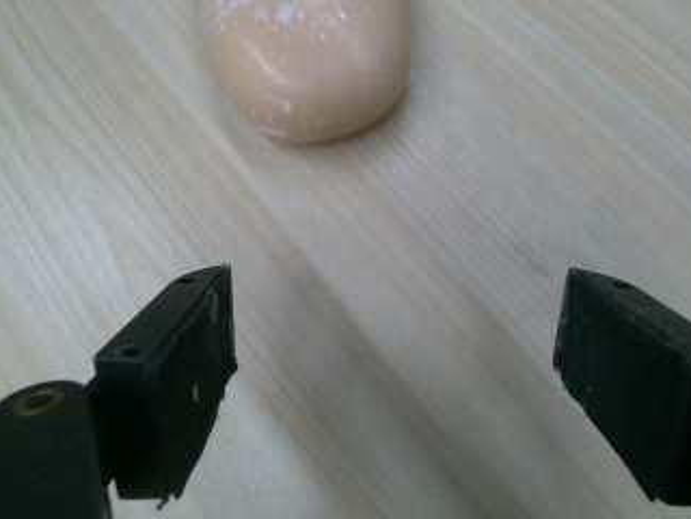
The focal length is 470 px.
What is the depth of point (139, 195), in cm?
13.9
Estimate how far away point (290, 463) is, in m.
0.122
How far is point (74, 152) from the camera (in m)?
0.144
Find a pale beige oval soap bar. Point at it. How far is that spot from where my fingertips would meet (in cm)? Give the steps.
Where the fingertips would meet: pixel (386, 286), depth ≈ 11.2 cm
Pale beige oval soap bar: pixel (309, 55), depth ≈ 11.5 cm
Forward = object depth − fingertip depth = 11.5 − 11.2 = 0.3 cm
Right of the fingertips ≈ -1.8 cm
Down from the fingertips ≈ -5.6 cm
Total distance = √(forward² + right² + down²) = √(0.3² + (-1.8)² + (-5.6)²) = 5.9 cm
